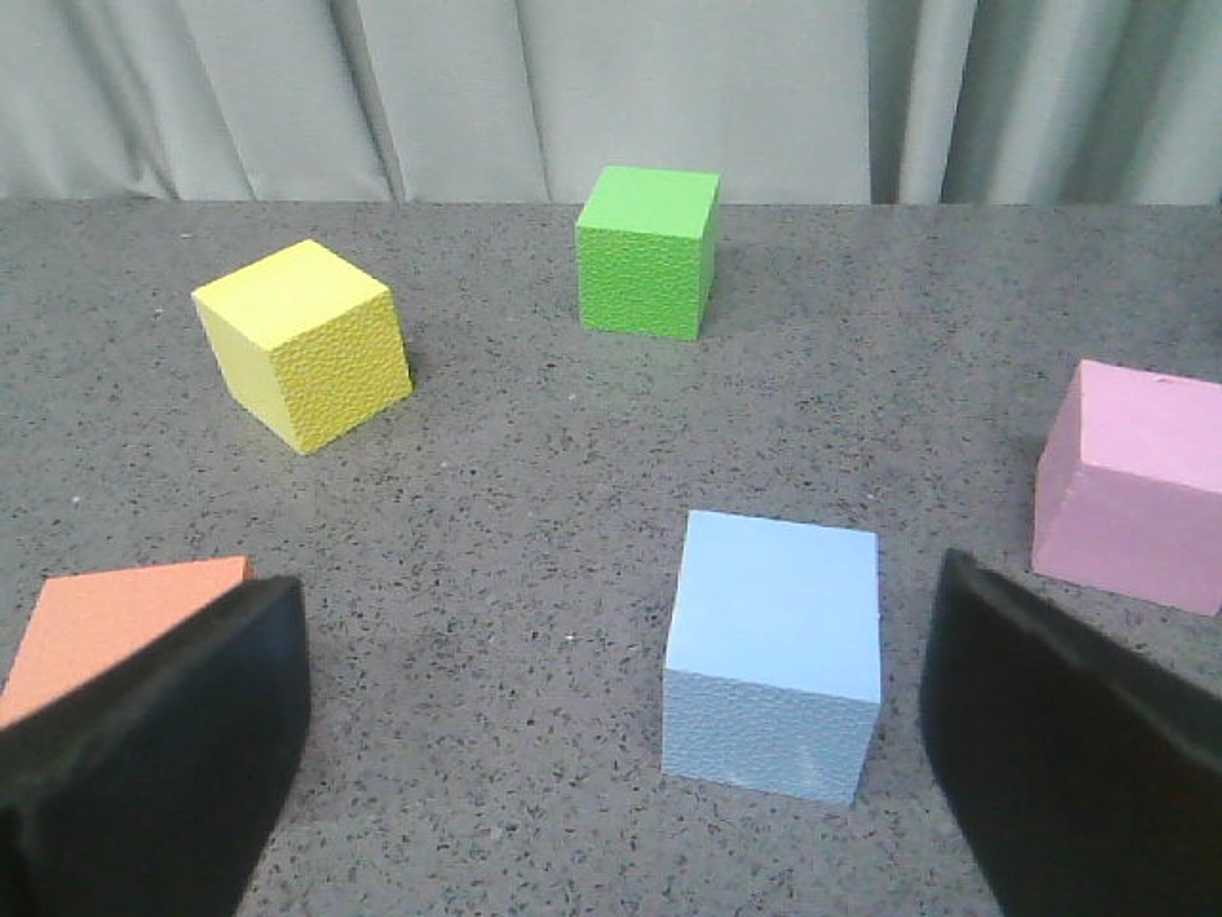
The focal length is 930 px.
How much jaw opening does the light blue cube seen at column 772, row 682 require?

Best guess: 5.9 cm.

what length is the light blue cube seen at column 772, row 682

About 8.4 cm.

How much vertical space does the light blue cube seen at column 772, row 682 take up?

Its top is 6.0 cm up.

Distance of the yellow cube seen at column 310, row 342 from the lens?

I'd estimate 38.9 cm.

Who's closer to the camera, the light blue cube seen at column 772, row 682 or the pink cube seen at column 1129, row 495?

Pretty sure it's the light blue cube.

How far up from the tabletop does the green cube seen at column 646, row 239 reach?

Its top is 6.1 cm up.

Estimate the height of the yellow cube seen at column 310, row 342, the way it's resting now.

Its top is 6.1 cm up.

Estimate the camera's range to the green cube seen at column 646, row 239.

About 43.9 cm from the camera.

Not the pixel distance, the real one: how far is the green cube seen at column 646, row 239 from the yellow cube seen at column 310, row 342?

Around 15.8 cm, point to point.

